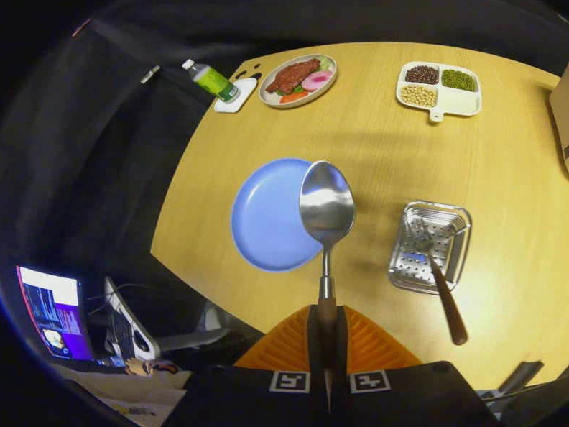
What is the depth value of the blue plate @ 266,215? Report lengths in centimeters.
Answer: 40.9
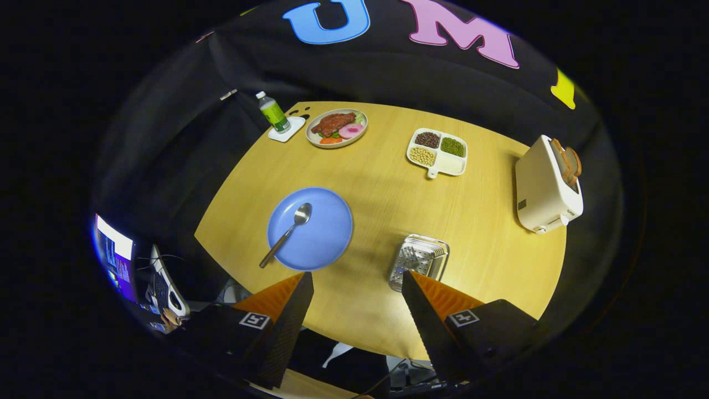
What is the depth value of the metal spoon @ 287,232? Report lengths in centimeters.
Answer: 37.5
